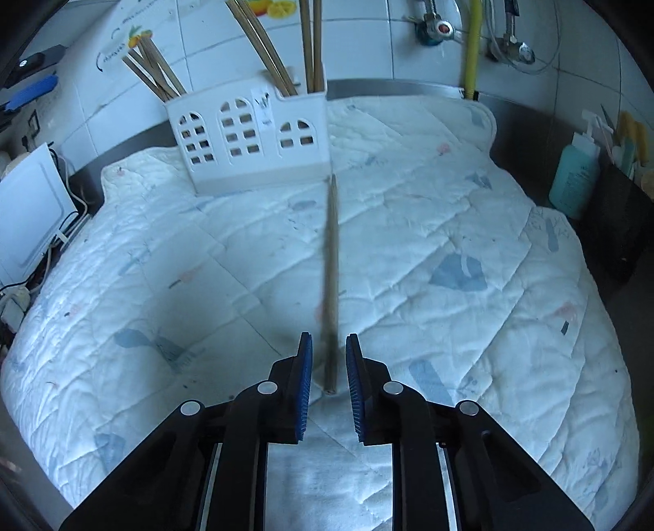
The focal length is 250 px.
Question: Please compare the chopstick near (332, 282) and the holder near (249, 143) and say which is nearer to the camera. Reply in plain English.
Answer: The nearer one is the chopstick.

Question: Give the 3D distance separating the point at (500, 247) and the chopstick near (332, 282). Measure in centimetres. Reply in plain English.
Answer: Close to 14.6 cm.

Question: Range to the point at (161, 356)? Measure in centimetres. Reply in plain English.
Answer: I'd say 14.2 cm.

Question: How far is the point at (283, 384) from where the picture was taken? Measure in centimetres. Reply in plain English.
Answer: 7.9 cm from the camera.

Question: Estimate the camera's range to the point at (500, 247). Measure in centimetres. Reply in plain English.
Answer: It's 17.5 cm away.

Question: What depth would a depth sensor at the camera report for the point at (183, 374)? Measure in centimetres. Reply in plain English.
Answer: The point at (183, 374) sits about 13.2 cm away.

Question: How far into the scene is the point at (294, 311), counting from the camera? Measure in centimetres. Reply in plain English.
Answer: Depth: 15.9 cm.

